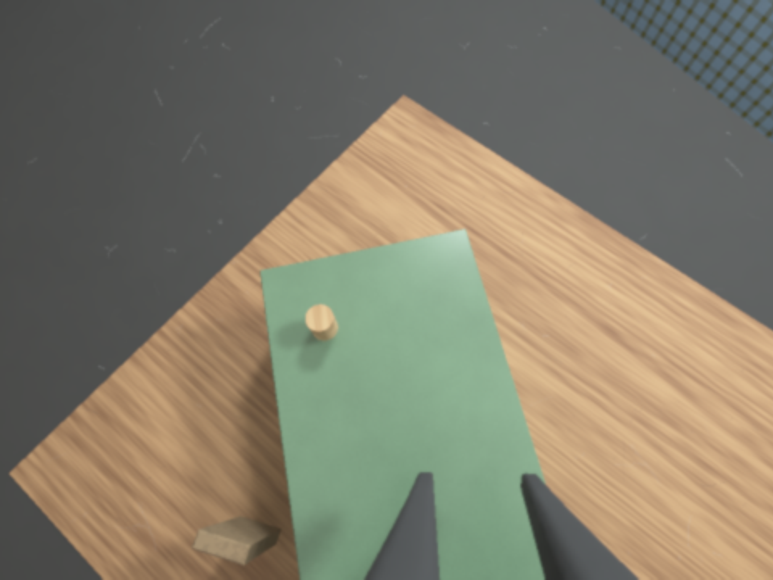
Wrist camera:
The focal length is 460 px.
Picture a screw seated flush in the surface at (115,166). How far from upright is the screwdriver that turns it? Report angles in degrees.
0
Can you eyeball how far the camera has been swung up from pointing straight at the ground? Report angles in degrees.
21
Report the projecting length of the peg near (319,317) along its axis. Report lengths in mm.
15
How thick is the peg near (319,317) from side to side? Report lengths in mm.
11
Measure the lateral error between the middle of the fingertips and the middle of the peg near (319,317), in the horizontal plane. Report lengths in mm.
85
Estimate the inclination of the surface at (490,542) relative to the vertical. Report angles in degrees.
90
